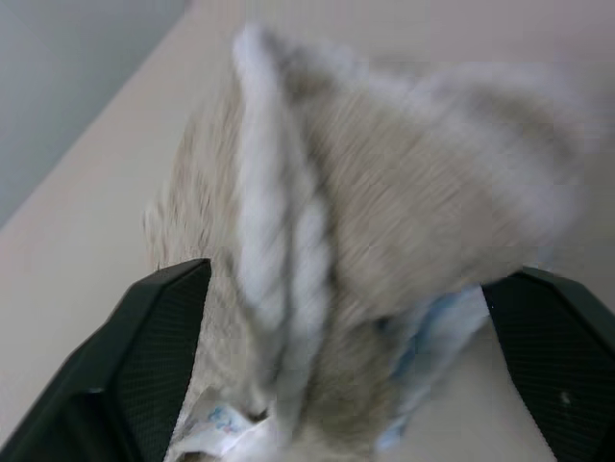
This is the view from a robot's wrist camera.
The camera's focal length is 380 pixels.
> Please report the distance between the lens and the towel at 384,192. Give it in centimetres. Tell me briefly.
8.0 cm from the camera.
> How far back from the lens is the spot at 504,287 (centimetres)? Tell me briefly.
I'd say 8.1 cm.
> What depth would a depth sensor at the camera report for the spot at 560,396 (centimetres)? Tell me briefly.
7.0 cm from the camera.
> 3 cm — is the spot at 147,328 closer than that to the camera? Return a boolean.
false
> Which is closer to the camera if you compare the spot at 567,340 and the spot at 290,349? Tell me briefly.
It looks like the spot at 567,340 is nearer.
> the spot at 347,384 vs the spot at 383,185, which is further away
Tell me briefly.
The spot at 347,384 lies farther out.
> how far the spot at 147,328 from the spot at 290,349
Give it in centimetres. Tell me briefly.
3.8 cm or so.
